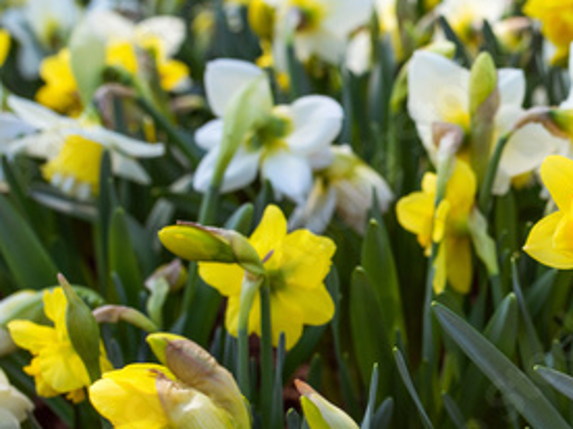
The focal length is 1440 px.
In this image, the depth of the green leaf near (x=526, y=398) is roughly 59cm.
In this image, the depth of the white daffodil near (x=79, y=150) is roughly 76cm.
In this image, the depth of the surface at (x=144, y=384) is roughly 52cm.
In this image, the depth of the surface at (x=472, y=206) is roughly 68cm.
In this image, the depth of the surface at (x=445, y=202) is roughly 65cm.
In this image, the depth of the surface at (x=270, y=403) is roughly 63cm.
